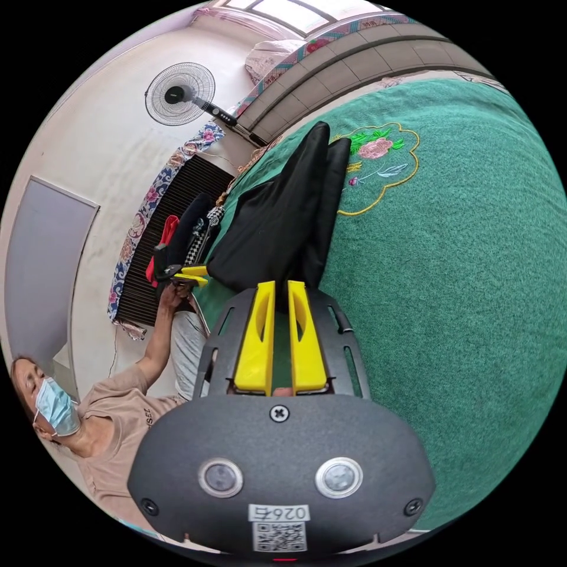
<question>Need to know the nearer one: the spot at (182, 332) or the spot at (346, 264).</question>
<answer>the spot at (346, 264)</answer>
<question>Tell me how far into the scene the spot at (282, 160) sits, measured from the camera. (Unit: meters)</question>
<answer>around 0.602 metres</answer>
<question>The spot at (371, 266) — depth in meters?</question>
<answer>around 0.201 metres</answer>
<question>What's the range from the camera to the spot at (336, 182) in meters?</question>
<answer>around 0.276 metres</answer>
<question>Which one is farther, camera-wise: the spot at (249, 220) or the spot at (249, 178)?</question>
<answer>the spot at (249, 178)</answer>
